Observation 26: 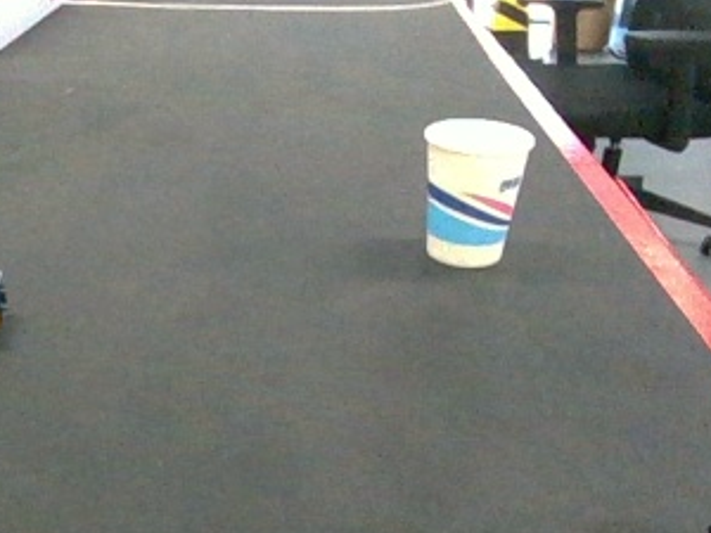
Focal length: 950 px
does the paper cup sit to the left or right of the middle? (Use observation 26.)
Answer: right
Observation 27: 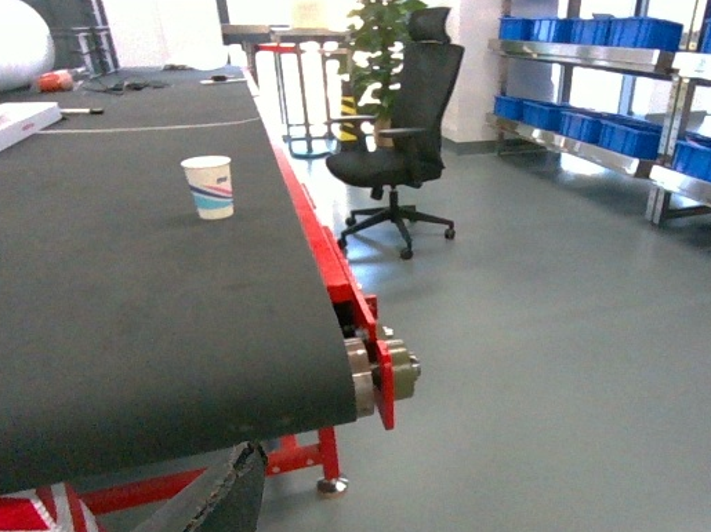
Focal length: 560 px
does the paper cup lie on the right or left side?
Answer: left
